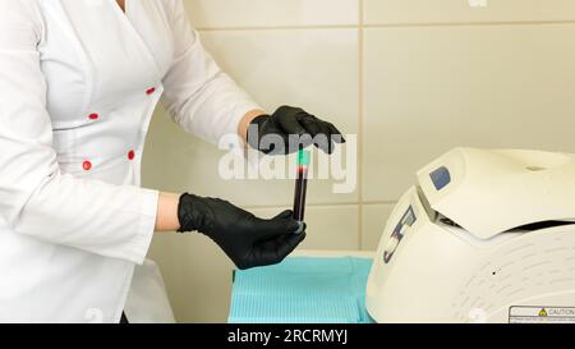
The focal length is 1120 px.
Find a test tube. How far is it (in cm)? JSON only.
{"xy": [300, 188], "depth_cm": 146.4}
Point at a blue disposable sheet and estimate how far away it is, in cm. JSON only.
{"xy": [302, 292], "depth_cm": 149.5}
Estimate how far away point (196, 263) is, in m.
1.990
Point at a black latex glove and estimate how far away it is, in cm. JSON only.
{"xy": [240, 230], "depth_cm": 144.0}
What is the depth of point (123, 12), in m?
1.499
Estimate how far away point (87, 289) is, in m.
1.559
